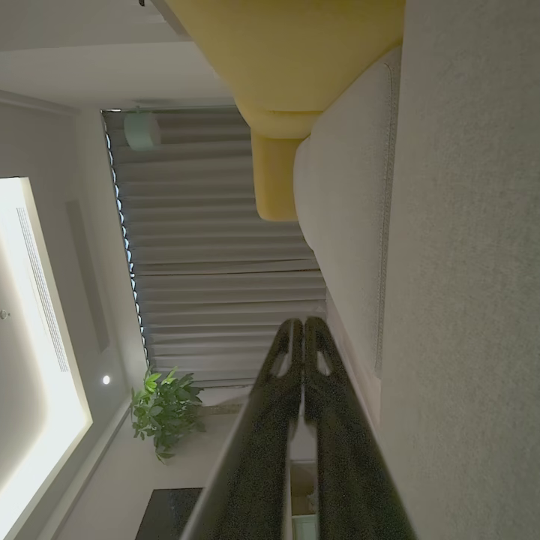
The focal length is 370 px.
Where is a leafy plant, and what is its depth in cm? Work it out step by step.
Position in the image: (167, 402)
Endpoints: (133, 419), (198, 411)
Apparent size = sqrt((198 - 133)^2 + (419 - 411)^2) = 65 px
True size ≈ 58.4 cm
Depth = focal length * true size / apparent size = 370 * 58.4 / 65 = 332.4 cm
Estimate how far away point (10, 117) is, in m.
2.52
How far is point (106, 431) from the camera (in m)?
3.62
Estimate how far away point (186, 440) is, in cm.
352.8
